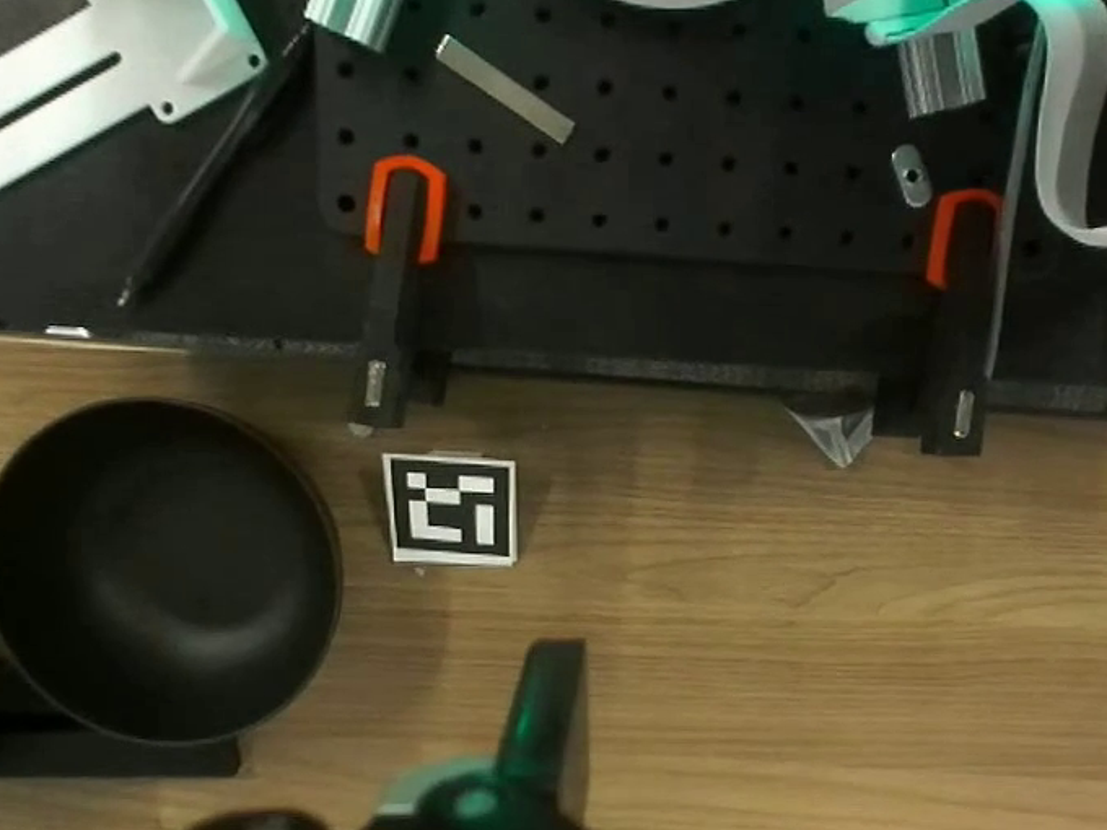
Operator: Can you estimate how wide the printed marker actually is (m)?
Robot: About 0.066 m
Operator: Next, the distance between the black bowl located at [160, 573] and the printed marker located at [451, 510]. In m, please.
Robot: About 0.160 m
